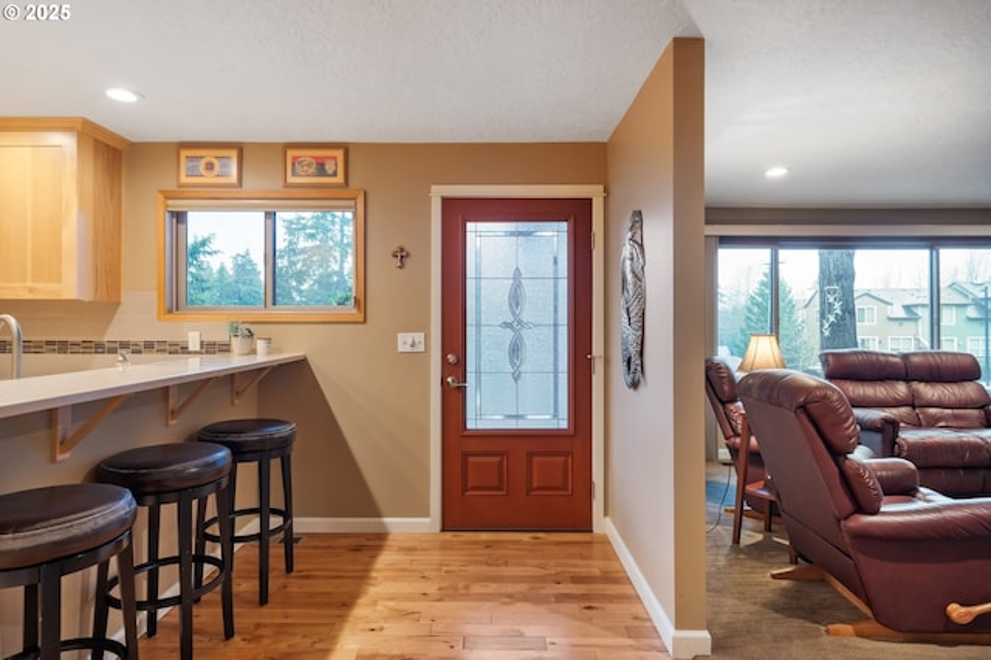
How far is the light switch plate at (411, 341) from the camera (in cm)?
322.7
